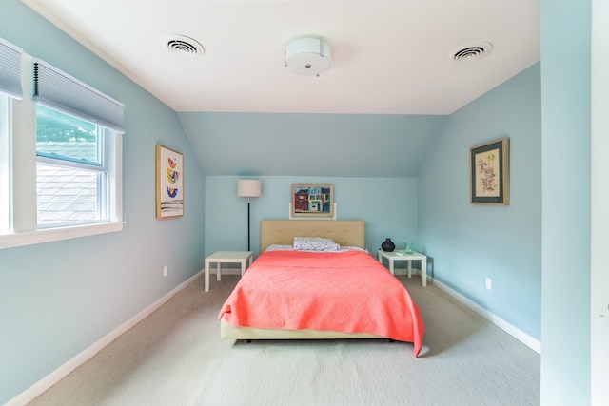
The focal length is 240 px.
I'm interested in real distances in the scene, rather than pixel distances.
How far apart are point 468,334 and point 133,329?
305 cm

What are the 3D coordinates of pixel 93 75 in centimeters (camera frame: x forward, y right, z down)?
(184, -163, -99)

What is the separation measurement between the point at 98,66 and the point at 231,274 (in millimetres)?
2986

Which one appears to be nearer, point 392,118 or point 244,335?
point 244,335

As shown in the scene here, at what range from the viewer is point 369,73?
6.79ft

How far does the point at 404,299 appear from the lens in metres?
1.98

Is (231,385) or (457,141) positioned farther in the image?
(457,141)

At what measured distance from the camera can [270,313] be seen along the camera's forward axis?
6.39 feet

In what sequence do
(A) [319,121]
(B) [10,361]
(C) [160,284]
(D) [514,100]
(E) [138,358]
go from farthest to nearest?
(A) [319,121] → (C) [160,284] → (D) [514,100] → (E) [138,358] → (B) [10,361]

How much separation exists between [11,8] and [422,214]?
14.8ft

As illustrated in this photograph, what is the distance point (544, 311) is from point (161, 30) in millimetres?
2542

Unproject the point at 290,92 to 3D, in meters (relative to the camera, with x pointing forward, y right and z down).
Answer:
(2.47, -0.14, -1.15)

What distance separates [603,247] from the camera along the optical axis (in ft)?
2.41

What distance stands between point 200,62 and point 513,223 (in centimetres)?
307

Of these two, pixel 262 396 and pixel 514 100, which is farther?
pixel 514 100

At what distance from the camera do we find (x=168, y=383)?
1554 millimetres

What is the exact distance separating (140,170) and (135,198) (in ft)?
0.93

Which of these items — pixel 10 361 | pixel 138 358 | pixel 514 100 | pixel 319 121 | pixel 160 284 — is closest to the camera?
pixel 10 361

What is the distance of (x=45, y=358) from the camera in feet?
4.87

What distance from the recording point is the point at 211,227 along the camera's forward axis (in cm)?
396

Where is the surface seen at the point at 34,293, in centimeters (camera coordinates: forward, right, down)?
(143, -162, 54)

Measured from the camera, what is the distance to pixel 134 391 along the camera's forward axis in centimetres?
149

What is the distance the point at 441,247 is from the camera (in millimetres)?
3316
